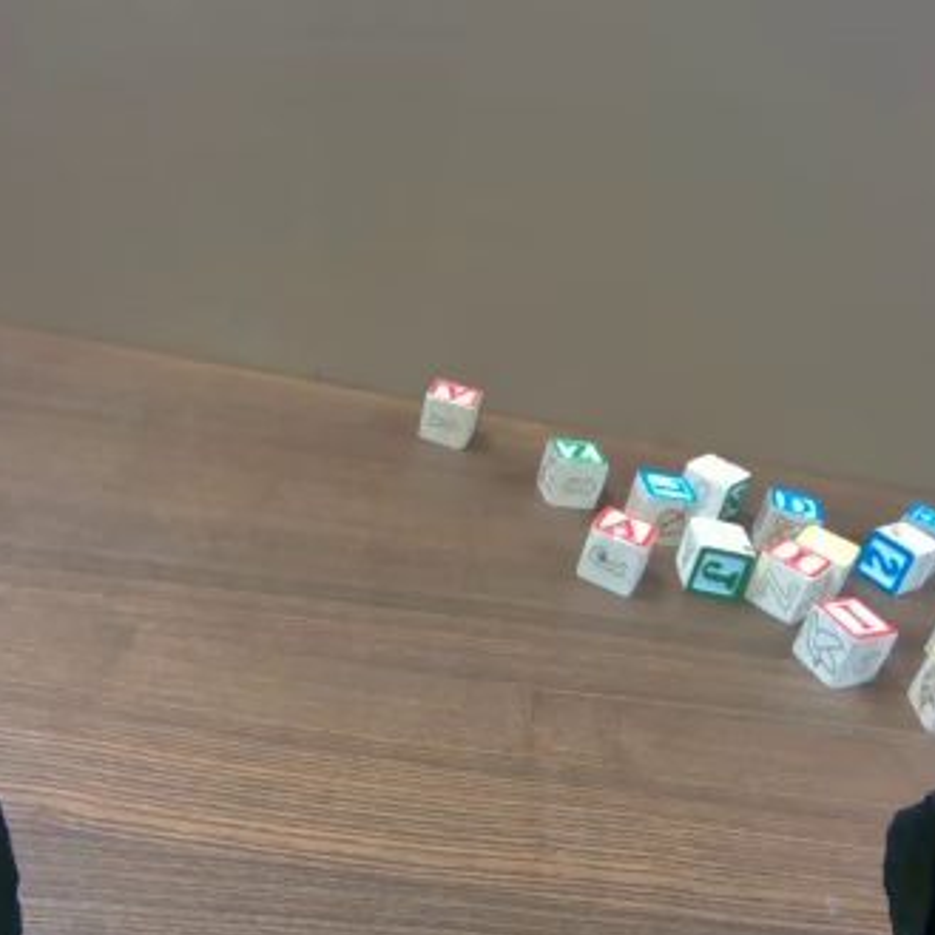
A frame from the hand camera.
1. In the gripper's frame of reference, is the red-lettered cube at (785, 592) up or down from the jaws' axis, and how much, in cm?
down: 17.0
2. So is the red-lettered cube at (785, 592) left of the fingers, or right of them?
right
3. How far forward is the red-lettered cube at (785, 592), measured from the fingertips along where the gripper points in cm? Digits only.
33.4
